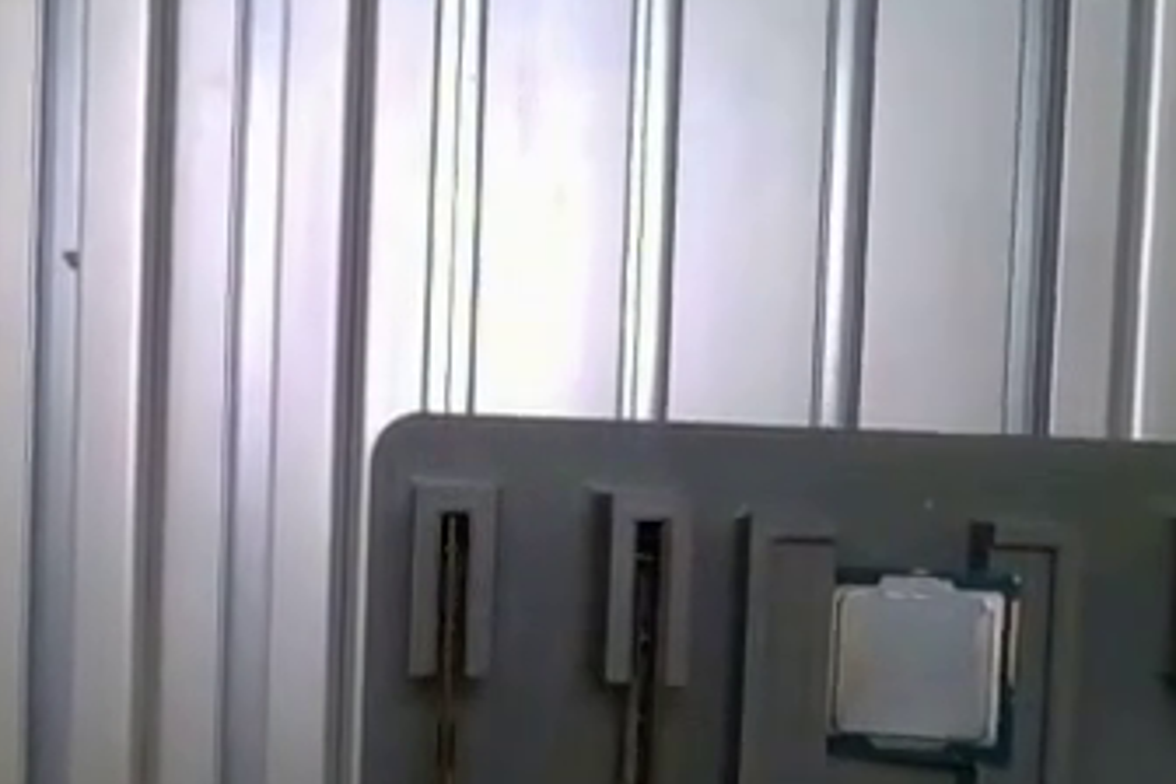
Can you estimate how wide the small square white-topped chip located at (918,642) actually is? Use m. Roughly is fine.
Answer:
0.03 m.
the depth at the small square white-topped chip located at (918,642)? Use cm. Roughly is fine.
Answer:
26 cm.
